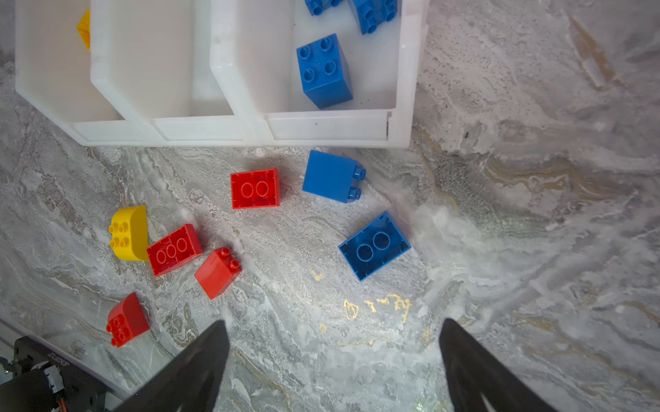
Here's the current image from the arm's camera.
Question: According to the camera on the gripper, do we move up or down to point at the blue brick at (335, 175)?
Answer: Up.

Question: Would the gripper still be short of the blue lego at (379, 243) after advancing 10 cm in the direction it points? True or false?
Answer: False.

Question: Which direction, left or right, aligns the end effector with the blue lego at (379, 243)?
Answer: Right.

Question: What is the projected distance from the fingertips to the blue brick at (335, 175) along the approach direction?
Answer: 10.6 cm.

Question: is the gripper right of the red lego at (177, 248)
True or false?
Answer: True.

Question: How far is the blue brick at (335, 175) laterally from where the fingertips are?
Answer: 0.5 cm to the right.

Question: distance camera the red lego at (177, 248)
Answer: 24.4 cm.

